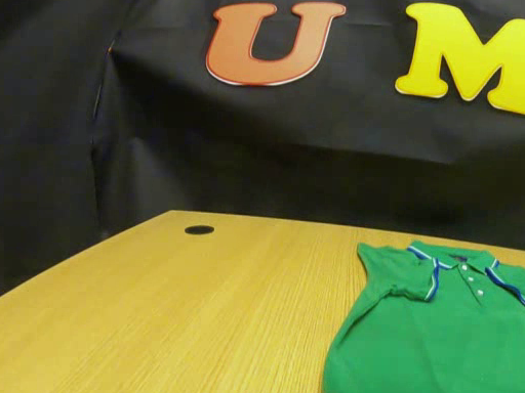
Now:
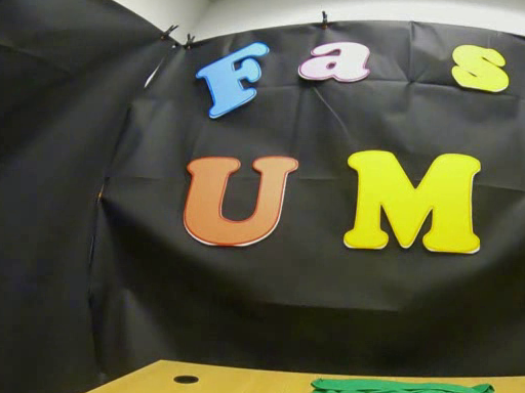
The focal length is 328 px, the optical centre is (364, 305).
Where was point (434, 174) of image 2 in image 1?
[506, 34]
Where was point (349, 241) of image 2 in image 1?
[401, 86]
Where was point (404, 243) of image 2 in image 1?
[466, 95]
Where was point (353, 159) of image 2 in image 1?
[412, 8]
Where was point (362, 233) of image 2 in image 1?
[418, 80]
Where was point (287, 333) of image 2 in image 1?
[321, 179]
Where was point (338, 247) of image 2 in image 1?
[388, 91]
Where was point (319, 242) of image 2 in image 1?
[365, 85]
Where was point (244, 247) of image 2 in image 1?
[276, 86]
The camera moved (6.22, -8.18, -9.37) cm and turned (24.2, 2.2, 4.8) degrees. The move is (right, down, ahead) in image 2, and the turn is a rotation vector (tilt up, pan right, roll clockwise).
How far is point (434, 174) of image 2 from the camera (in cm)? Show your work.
Match in image 1: (506, 34)
Lens distortion: too large to triangulate
Depth ≈ 78.4 cm
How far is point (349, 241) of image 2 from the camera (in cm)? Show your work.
Match in image 1: (401, 86)
Lens distortion: too large to triangulate
Depth ≈ 79.6 cm
